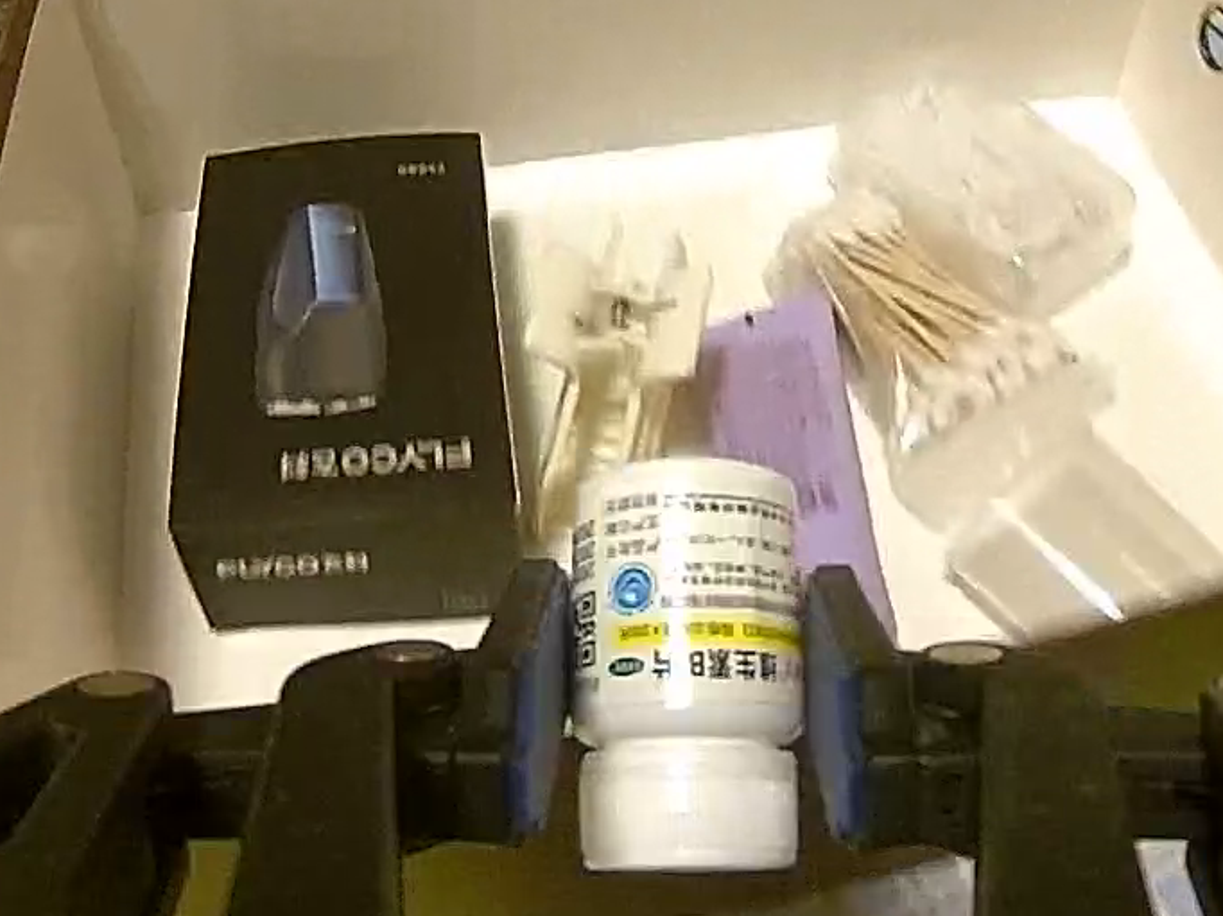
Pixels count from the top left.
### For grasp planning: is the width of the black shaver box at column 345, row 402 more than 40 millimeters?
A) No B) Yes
B

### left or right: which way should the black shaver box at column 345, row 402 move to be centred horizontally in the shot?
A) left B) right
B

